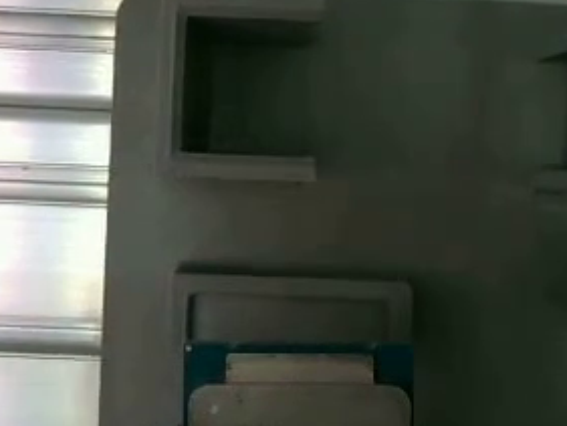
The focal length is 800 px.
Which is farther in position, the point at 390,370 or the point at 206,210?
the point at 206,210

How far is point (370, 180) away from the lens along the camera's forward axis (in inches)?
8.02

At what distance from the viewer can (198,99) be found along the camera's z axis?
0.183 meters

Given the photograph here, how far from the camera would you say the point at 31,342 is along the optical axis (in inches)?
8.17

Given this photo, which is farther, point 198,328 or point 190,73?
point 198,328

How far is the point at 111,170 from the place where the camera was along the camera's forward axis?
0.653ft

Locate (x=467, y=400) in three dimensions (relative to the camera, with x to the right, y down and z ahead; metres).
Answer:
(0.047, 0.048, 0.211)

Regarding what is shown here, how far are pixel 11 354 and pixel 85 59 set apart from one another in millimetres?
78

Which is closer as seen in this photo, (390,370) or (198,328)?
(390,370)

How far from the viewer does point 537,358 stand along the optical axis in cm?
21.1

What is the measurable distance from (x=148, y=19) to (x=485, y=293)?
0.111m

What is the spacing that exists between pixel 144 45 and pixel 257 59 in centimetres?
2.9

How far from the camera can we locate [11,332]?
207 mm

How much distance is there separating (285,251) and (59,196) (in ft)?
0.197

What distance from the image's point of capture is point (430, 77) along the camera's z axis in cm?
20.2

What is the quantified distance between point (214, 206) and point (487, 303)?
0.074 m

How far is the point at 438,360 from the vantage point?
0.686 feet

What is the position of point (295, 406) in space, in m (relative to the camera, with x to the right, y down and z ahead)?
(0.002, 0.036, 0.151)

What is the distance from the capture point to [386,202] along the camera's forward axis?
8.05 inches

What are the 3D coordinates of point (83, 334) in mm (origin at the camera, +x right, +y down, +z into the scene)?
(-52, 31, 208)

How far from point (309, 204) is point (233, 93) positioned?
3.4 centimetres
